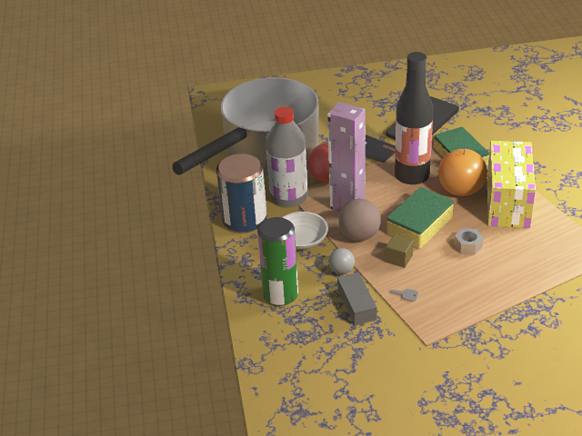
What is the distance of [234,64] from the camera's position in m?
3.793

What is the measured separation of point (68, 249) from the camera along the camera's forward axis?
301.0cm

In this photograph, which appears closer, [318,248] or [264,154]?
[318,248]

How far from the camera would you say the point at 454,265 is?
1.543m

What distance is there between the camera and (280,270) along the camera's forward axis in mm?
1446

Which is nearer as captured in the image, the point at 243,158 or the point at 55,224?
the point at 243,158

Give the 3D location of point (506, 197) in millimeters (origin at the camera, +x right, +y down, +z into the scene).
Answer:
(337, -32, 1570)

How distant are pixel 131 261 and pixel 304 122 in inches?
54.32

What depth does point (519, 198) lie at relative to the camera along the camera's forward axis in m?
1.567

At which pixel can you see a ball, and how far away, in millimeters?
(341, 261), 1517 millimeters

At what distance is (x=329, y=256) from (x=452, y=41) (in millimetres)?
2491

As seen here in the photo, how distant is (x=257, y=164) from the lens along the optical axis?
1586mm

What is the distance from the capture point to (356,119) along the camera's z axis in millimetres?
1530

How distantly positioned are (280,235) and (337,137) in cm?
22.8

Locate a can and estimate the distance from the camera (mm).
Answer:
(278, 261), 1435 mm

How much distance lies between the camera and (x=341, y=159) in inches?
62.39

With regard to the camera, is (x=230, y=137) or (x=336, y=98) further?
(x=336, y=98)

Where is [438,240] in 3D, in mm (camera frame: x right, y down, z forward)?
(234, 35, 1591)

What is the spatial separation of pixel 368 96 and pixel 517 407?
0.780 m
